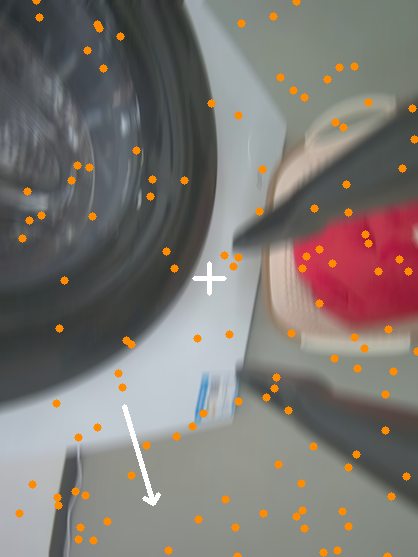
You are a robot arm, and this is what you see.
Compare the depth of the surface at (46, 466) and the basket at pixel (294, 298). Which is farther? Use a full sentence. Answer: Depth comparison of the surface at (46, 466) and the basket at pixel (294, 298): the farther is the surface at (46, 466).
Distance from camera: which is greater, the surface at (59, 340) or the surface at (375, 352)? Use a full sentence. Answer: Of the surface at (59, 340) and the surface at (375, 352), the camera is farther from the surface at (375, 352).
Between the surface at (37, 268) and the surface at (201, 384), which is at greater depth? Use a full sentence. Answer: Out of the surface at (37, 268) and the surface at (201, 384), the one further from the camera is the surface at (201, 384).
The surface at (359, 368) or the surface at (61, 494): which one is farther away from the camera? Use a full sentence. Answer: Out of the surface at (359, 368) and the surface at (61, 494), the one further from the camera is the surface at (61, 494).
